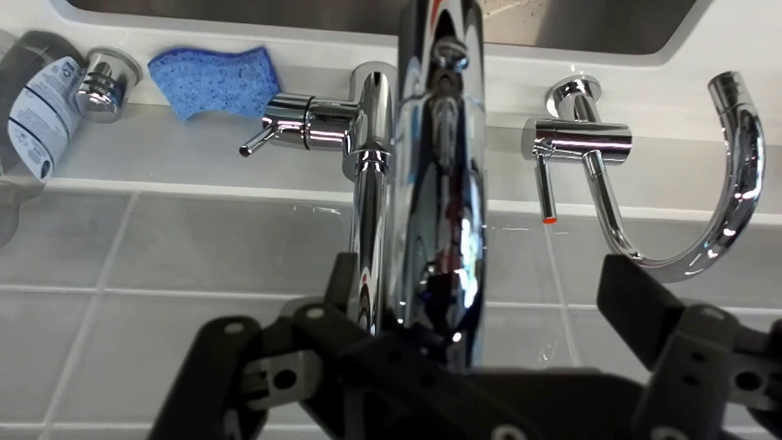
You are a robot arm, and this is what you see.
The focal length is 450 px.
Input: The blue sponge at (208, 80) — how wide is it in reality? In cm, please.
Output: roughly 5.7 cm
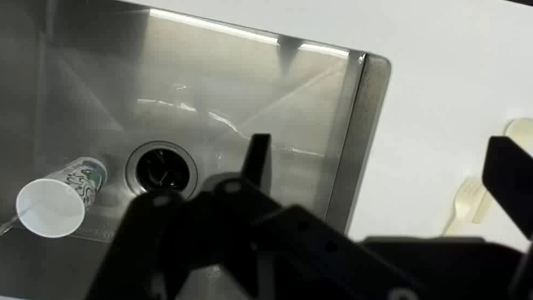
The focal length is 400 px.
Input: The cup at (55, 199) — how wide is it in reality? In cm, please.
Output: roughly 8.1 cm
